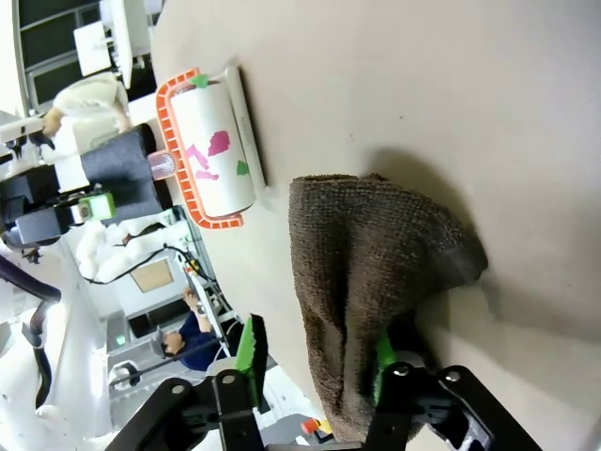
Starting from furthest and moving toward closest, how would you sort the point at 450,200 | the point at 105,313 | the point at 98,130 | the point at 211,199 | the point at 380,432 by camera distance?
1. the point at 105,313
2. the point at 98,130
3. the point at 211,199
4. the point at 450,200
5. the point at 380,432

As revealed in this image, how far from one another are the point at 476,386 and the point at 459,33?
11.4 centimetres

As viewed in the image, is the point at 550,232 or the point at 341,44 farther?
the point at 341,44

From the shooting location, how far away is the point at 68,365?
2.969 meters

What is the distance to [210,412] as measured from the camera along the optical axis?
0.090m

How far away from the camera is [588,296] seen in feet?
0.274

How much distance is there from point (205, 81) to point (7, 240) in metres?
0.297

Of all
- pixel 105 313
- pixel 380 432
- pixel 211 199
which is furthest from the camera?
pixel 105 313

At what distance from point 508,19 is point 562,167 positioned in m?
0.049

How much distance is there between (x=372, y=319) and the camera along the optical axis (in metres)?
0.117

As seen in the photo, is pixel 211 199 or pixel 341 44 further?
pixel 211 199

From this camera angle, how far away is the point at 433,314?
162 mm

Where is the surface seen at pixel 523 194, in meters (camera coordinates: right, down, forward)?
(0.075, -0.013, 0.098)

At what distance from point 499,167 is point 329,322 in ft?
0.282

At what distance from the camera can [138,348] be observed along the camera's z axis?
14.508ft

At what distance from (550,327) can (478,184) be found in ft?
0.203

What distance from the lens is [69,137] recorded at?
13.750ft

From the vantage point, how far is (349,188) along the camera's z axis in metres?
0.120

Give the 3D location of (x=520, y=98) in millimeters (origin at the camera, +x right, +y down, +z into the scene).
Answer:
(69, -42, 86)

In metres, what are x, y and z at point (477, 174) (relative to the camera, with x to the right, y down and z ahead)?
(0.065, -0.021, 0.113)

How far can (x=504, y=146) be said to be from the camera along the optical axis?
99mm

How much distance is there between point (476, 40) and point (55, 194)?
40.2cm
